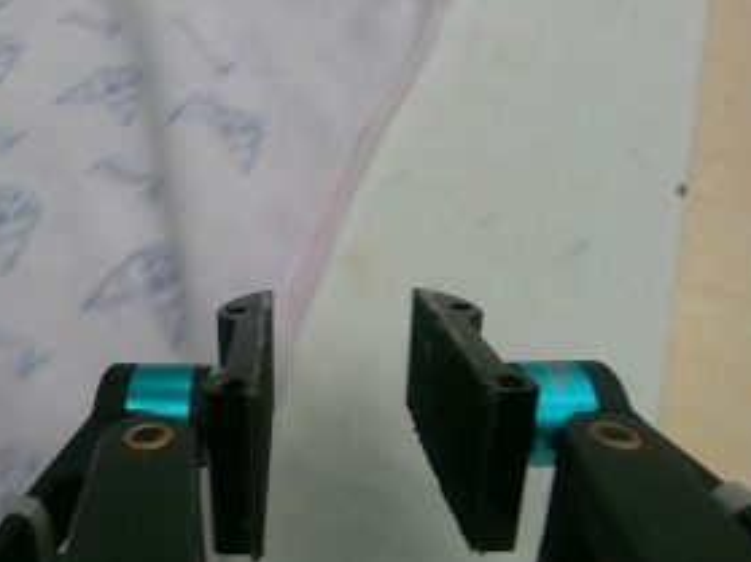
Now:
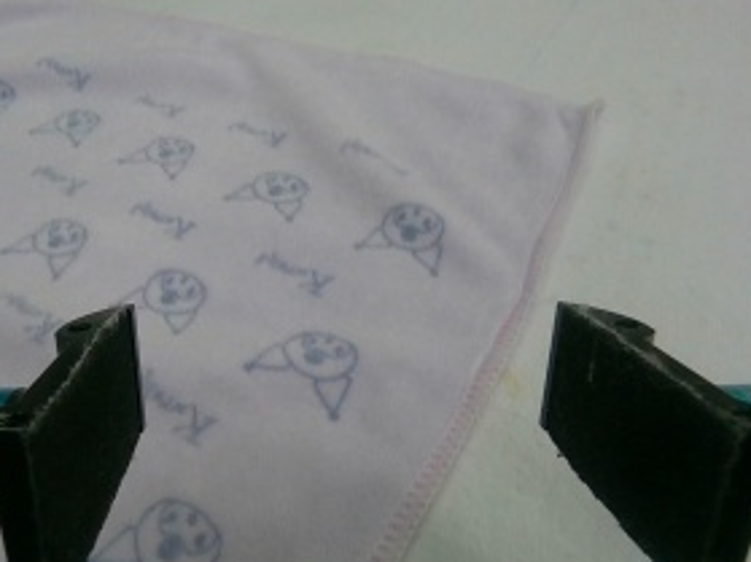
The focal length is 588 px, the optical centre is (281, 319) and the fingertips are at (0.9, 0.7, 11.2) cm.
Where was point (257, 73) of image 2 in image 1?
out of view
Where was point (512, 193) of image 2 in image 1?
[346, 77]
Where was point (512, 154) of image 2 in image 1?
[353, 33]
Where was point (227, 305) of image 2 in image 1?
[62, 222]
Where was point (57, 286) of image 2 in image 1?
out of view
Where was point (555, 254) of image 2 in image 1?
[384, 138]
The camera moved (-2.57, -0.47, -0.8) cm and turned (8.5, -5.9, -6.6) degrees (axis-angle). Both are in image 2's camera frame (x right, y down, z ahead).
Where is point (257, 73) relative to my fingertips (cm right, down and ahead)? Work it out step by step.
In image 1: out of view, so can't triangulate
Depth ≈ 27.8 cm
Right of the camera = (x - centre x) × depth / focal length = (257 - 281) × 27.8 / 588 = -1.1 cm
Down from the camera = (y - centre y) × depth / focal length = (73 - 319) × 27.8 / 588 = -11.6 cm
From the fingertips = (right, down, depth) - fingertips = (-1.1, -11.6, 27.8) - (0.9, 0.7, 11.2) = (-2.0, -12.3, 16.6) cm
Between the fingers? no
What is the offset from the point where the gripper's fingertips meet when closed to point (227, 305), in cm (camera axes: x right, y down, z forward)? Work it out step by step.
In image 1: (62, 222)
Lens distortion: small
Corrected for the turn = (62, 222) rotated by (-8.5, 5.9, 6.6) degrees = (138, 292)
Shift in x = 138 - 227 = -89 px
Pixels from centre = 138 - 281 = -143 px
Depth = (focal length × move right - pixels from centre × move ahead) / shift = (588 × (-2.57) - (-143) × (-0.8)) / (-89) = (-1511.16 - 114.4) / (-89) = -1625.56 / (-89) = 18.3 cm
Right of the camera = (x - centre x) × depth / focal length = (227 - 281) × 18.3 / 588 = -1.7 cm
Down from the camera = (y - centre y) × depth / focal length = (305 - 319) × 18.3 / 588 = -0.4 cm
From the fingertips = (right, down, depth) - fingertips = (-1.7, -0.4, 18.3) - (0.9, 0.7, 11.2) = (-2.6, -1.1, 7.1) cm
Between the fingers? no
